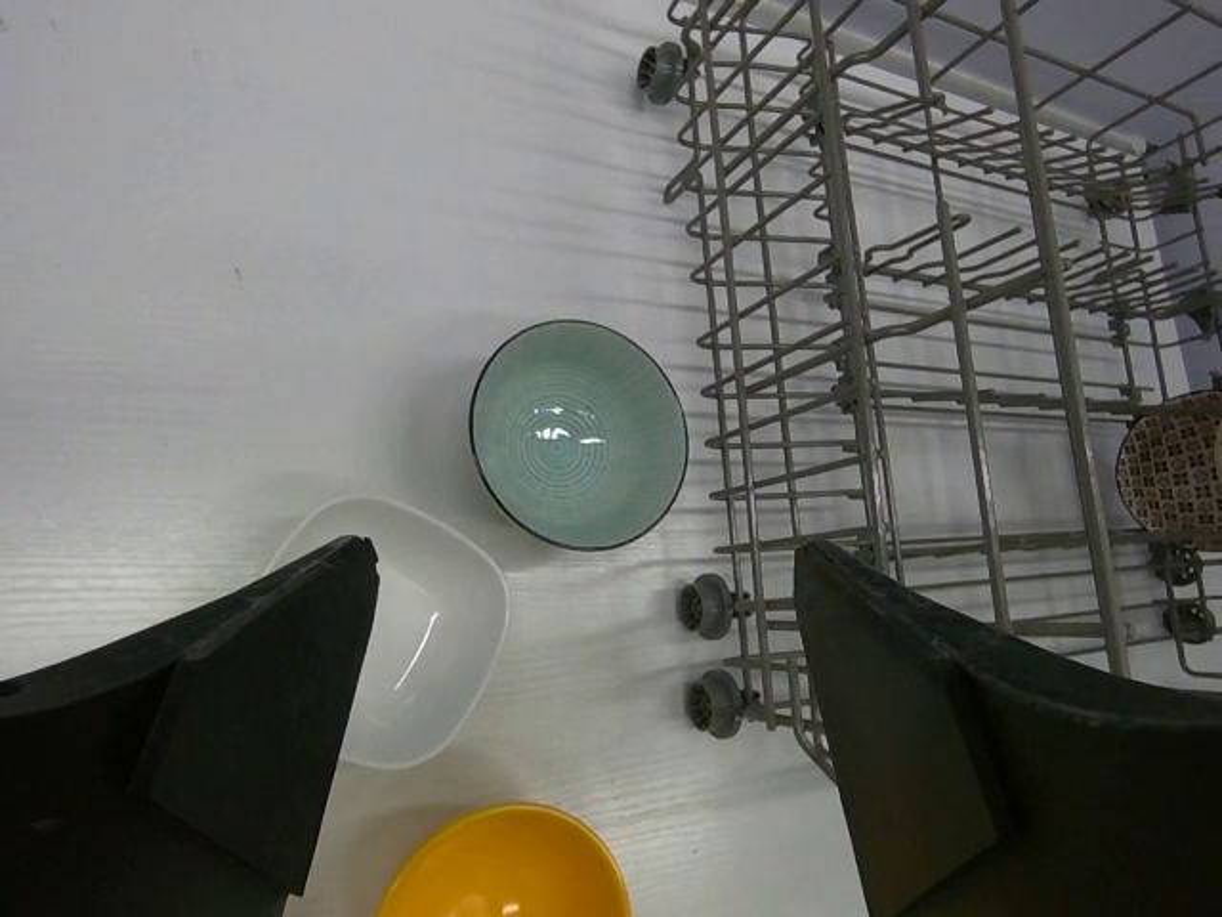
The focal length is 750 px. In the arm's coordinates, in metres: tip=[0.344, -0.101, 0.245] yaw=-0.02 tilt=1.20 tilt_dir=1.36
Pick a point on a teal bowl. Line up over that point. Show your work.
Teal bowl: at (579, 428)
Where the gripper would land: (394, 622)
Gap right in the image ~ 0.082 m
Gap up in the image ~ 0.099 m
Image right, in the arm's axes = (cos(yaw), sin(yaw)) = (cos(-0.02), sin(-0.02)) = (1.000, -0.020)
Image up, in the arm's axes = (-sin(yaw), cos(yaw)) = (0.020, 1.000)
Move = gap right * image right + gap up * image up = 0.082 * (1.000, -0.020) + 0.099 * (0.020, 1.000) = (0.084, 0.097) m
New position = tip + move = (0.344, -0.101) + (0.084, 0.097) = (0.428, -0.004) m
Length of the move = sqrt(0.084**2 + 0.097**2) = 0.128 m
Lined up already (within 0.02 m)? 0.128 >= 0.02, so no
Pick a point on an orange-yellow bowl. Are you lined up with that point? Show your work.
Orange-yellow bowl: at (506, 860)
Where the gripper would land: (394, 622)
Gap right in the image ~ 0.052 m
Gap up in the image ~ -0.103 m
Image right, in the arm's axes = (cos(yaw), sin(yaw)) = (cos(-0.02), sin(-0.02)) = (1.000, -0.020)
Image up, in the arm's axes = (-sin(yaw), cos(yaw)) = (0.020, 1.000)
Move = gap right * image right + gap up * image up = 0.052 * (1.000, -0.020) + (-0.103) * (0.020, 1.000) = (0.050, -0.104) m
New position = tip + move = (0.344, -0.101) + (0.050, -0.104) = (0.394, -0.205) m
Length of the move = sqrt(0.050**2 + (-0.104)**2) = 0.115 m
Lined up (within 0.02 m)? 0.115 >= 0.02, so no
